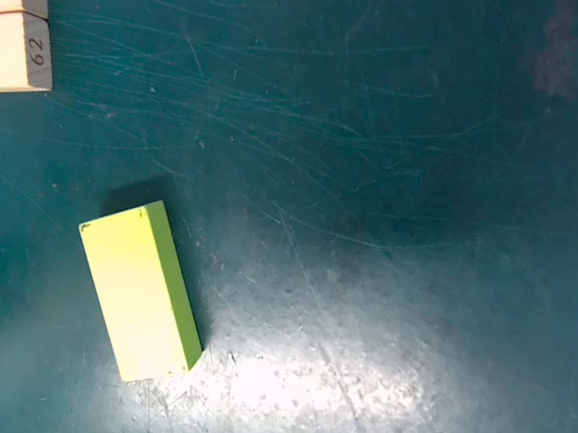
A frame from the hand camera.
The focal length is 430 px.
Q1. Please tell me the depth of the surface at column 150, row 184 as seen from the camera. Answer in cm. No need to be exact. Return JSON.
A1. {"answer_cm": 16}

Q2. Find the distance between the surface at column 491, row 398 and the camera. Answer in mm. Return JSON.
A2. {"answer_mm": 155}

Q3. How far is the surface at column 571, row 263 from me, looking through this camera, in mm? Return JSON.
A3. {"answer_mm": 146}

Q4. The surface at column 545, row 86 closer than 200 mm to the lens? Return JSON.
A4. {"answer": true}

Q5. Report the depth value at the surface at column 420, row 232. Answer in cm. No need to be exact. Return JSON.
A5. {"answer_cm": 15}

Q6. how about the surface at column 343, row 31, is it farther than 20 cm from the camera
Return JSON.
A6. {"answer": false}

